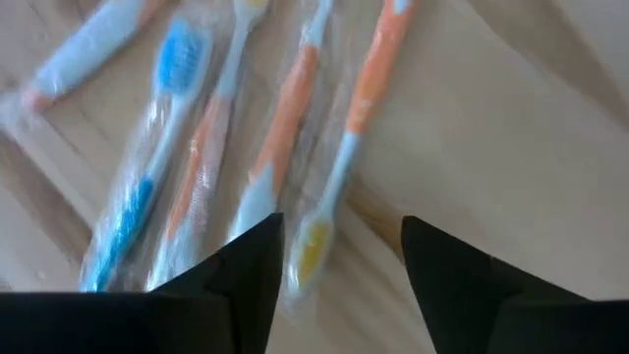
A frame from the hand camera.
What move do the gripper fingers need, in their own frame, to reach the blue-handled brush?
left 66 mm; up 55 mm; forward 42 mm
Under 11 mm from my fingertips to the orange-and-white toothbrush at (x=315, y=234)?
no
